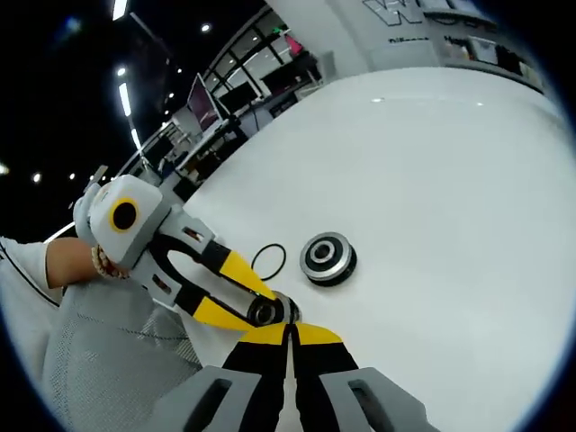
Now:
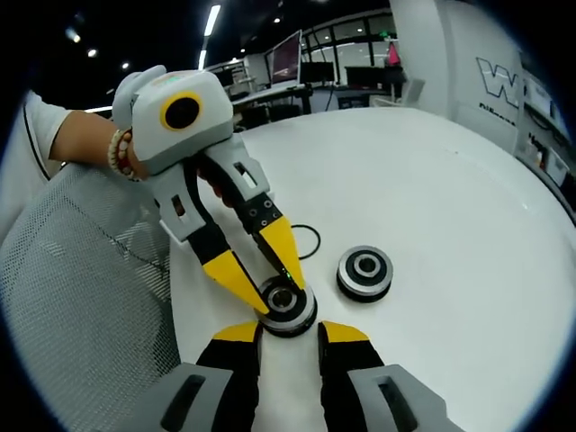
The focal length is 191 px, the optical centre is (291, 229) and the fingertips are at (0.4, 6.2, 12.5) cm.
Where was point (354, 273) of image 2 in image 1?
[314, 264]
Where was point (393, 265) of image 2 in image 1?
[347, 238]
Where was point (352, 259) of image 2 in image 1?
[309, 254]
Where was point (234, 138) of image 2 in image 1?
[173, 210]
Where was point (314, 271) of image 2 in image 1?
[288, 278]
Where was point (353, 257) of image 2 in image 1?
[309, 252]
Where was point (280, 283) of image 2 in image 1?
[259, 302]
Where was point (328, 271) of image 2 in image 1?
[299, 273]
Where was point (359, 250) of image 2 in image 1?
[311, 243]
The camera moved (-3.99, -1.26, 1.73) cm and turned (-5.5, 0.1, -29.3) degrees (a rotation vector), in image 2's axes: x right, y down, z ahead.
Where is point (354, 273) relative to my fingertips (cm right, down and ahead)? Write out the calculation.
Same point in image 1: (314, 264)
Lens distortion: small
Without the rotation = (314, 264) rotated by (5.5, -0.1, 29.3) degrees = (298, 253)
Parallax in x = 298 − 354 = -56 px
Pixels from centre = 298 − 291 = 7 px
Depth = (focal length × move right − pixels from centre × move ahead) ÷ parallax = (191 × (-3.99) − 7 × 1.73) ÷ (-56) = (-762.09 − 12.11) ÷ (-56) = -774.2 ÷ (-56) = 13.8 cm
Right of the camera ≈ 4.8 cm
Down from the camera ≈ 3.3 cm
From the fingertips = (right, down, depth) − fingertips = (4.8, 3.3, 13.8) − (0.4, 6.2, 12.5) = (4.4, -2.9, 1.3) cm
Would the fingertips close on that exact spot? no
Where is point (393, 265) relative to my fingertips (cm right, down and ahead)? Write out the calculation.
Same point in image 1: (347, 238)
Lens distortion: too large to triangulate
Depth by eye ≈ 14.8 cm
Right of the camera ≈ 9.0 cm
Down from the camera ≈ 3.2 cm
From the fingertips = (right, down, depth) − fingertips = (9.0, 3.2, 14.8) − (0.4, 6.2, 12.5) = (8.6, -3.0, 2.3) cm
Would the fingertips close on that exact spot? no
